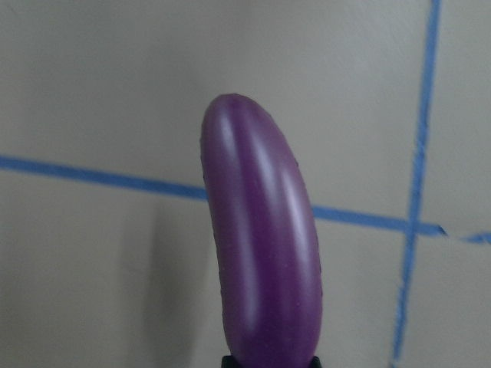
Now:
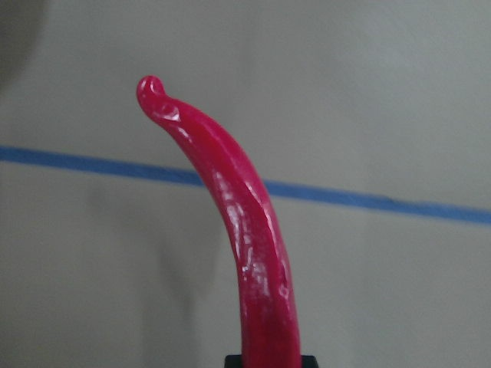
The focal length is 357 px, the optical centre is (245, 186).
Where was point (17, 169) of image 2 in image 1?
out of view
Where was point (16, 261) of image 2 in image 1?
out of view
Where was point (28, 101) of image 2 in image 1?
out of view
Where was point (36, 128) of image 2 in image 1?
out of view
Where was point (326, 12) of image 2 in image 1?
[242, 54]
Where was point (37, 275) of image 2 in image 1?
out of view
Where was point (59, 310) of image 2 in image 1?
out of view
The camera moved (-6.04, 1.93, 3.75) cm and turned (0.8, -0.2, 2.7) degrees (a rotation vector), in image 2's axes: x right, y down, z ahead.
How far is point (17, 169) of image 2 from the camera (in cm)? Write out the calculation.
Same point in image 1: out of view, so can't triangulate
Depth by eye: about 22.9 cm
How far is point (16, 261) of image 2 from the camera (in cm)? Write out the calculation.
Same point in image 1: out of view, so can't triangulate
Depth by eye: about 22.8 cm
